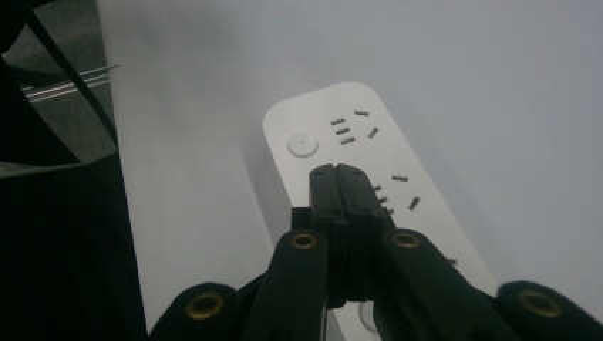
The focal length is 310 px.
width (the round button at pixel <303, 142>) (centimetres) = 1.5
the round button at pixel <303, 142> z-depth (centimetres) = 15.8
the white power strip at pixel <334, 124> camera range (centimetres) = 16.5
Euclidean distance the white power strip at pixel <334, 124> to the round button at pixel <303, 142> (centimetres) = 2.1
